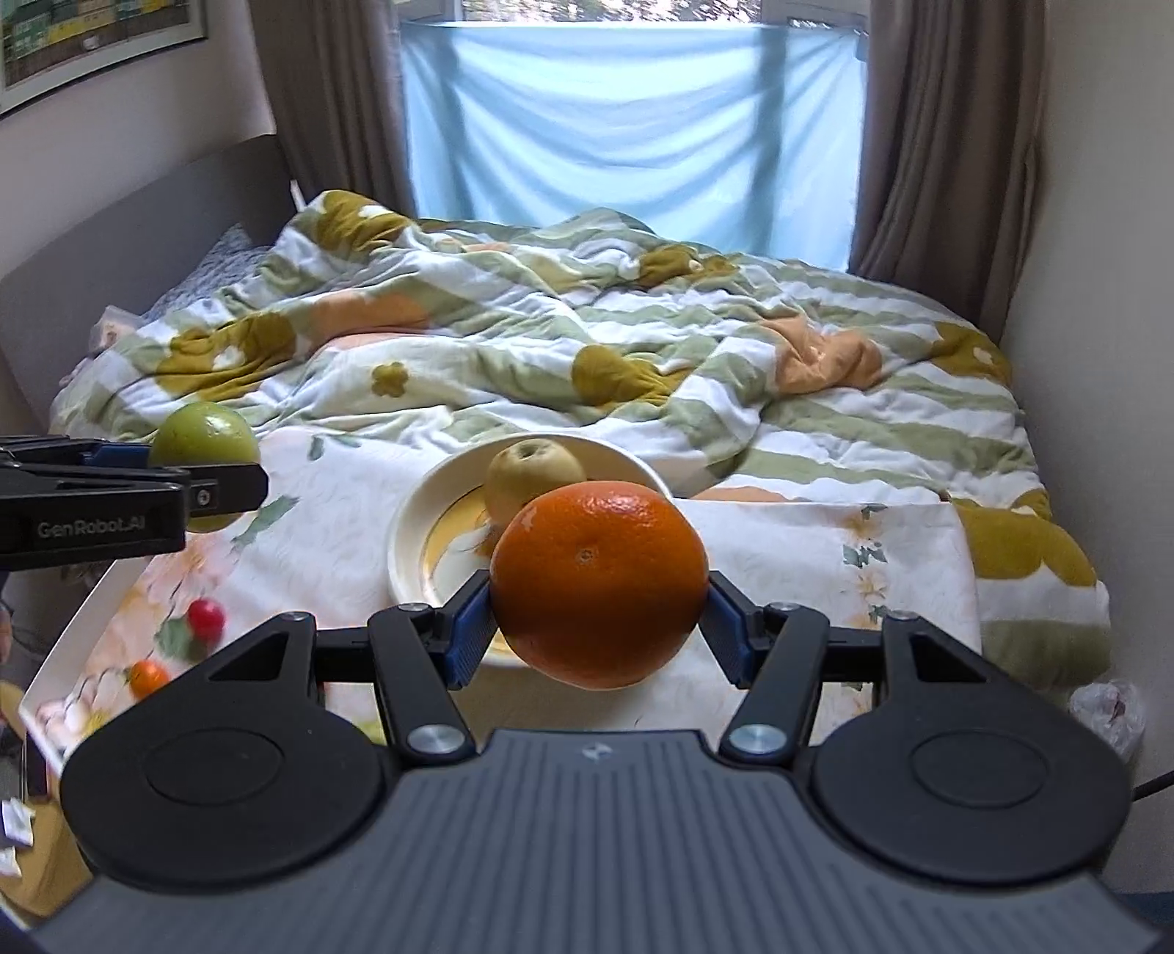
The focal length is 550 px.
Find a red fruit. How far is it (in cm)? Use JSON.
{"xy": [202, 616], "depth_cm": 29.8}
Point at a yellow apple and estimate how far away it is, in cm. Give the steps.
Location: (533, 471)
Edge pixels: (484, 503), (567, 450)
Size in the image = sqrt((567 - 484)**2 + (503 - 450)**2) = 98 px
Real size ~ 6.4 cm
Depth = focal length * real size / size in the image = 550 * 6.4 / 98 = 35.9 cm
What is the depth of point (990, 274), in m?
0.972
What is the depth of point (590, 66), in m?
1.155
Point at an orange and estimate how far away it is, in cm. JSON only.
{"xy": [599, 584], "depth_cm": 11.1}
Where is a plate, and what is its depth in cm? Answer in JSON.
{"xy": [410, 528], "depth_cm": 35.6}
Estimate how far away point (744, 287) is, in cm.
99.5
